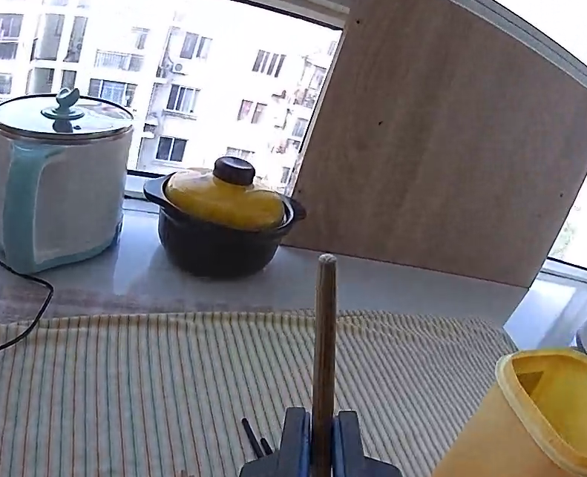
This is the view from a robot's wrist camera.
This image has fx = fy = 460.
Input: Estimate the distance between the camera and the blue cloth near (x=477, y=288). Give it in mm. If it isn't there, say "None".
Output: None
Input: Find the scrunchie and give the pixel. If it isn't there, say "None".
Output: None
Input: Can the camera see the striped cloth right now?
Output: yes
